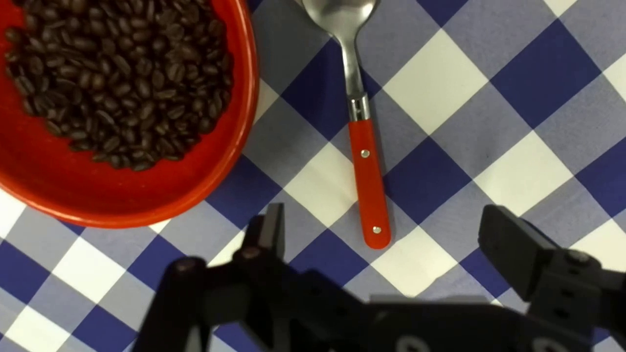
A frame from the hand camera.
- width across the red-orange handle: 16 millimetres
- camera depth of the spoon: 192 millimetres
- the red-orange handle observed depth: 214 millimetres
